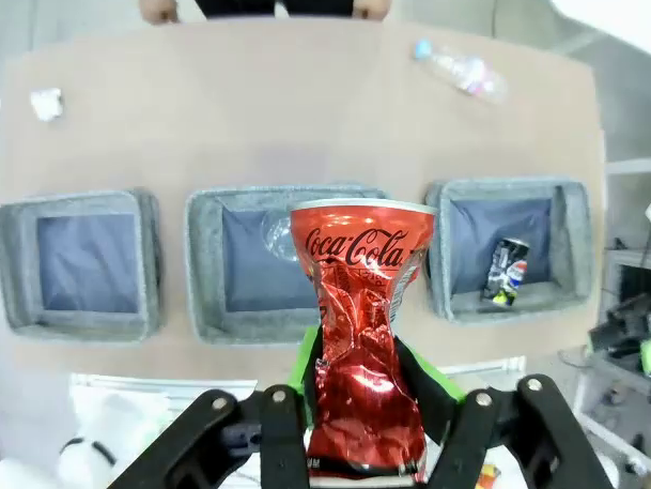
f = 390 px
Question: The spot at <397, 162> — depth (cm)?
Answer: 60.2 cm

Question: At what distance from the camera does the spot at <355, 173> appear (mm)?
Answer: 597 mm

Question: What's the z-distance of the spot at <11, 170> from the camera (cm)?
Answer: 53.4 cm

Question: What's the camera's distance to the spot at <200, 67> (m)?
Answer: 0.555 m

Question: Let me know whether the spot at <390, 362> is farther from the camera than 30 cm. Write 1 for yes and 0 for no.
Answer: 0

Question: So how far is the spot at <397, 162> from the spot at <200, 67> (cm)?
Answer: 35.2 cm

